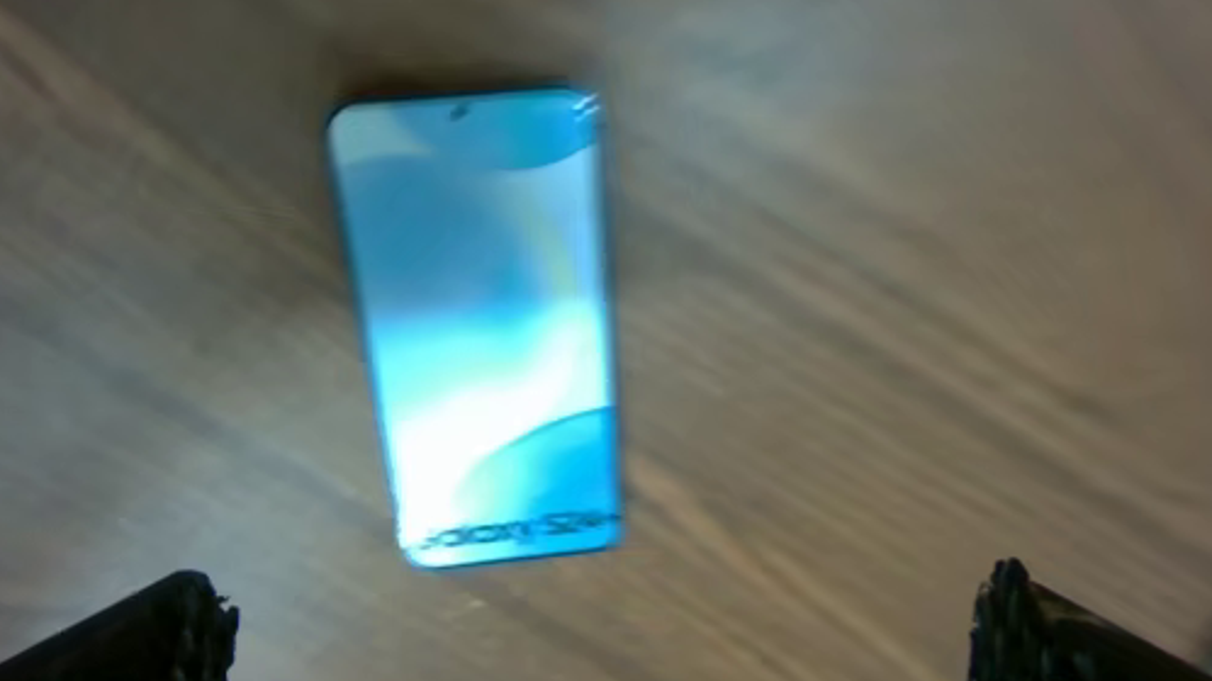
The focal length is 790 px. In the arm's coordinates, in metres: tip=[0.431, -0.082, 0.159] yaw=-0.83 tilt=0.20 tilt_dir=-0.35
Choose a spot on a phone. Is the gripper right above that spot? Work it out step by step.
Phone: at (468, 171)
Spot straight below the gripper: (517, 267)
Error right in the image: about -0.013 m
Error up in the image: about 0.028 m
Image right, in the arm's axes = (cos(yaw), sin(yaw)) = (cos(-0.83), sin(-0.83)) = (0.675, -0.738)
Image up, in the arm's axes = (-sin(yaw), cos(yaw)) = (0.738, 0.675)
Move = error right * image right + error up * image up = -0.013 * (0.675, -0.738) + 0.028 * (0.738, 0.675) = (0.012, 0.028) m
New position = tip + move = (0.431, -0.082) + (0.012, 0.028) = (0.443, -0.054) m
Distance to move = sqrt(0.012^2 + 0.028^2) = 0.030 m
Lined up (within 0.02 m)? 0.030 >= 0.02, so no
